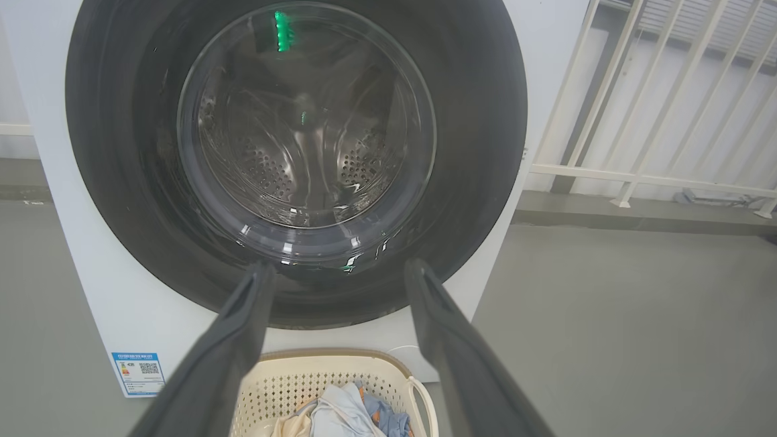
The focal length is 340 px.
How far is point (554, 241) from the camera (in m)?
1.21
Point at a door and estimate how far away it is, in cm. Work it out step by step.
Location: (121, 145)
Opposite edges: (74, 153), (521, 153)
Size in the image = 521 - 74 = 447 px
Actual size: about 45.6 cm
Depth = focal length * actual size / size in the image = 340 * 45.6 / 447 = 34.7 cm
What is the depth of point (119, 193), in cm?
34.9
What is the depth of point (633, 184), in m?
1.36
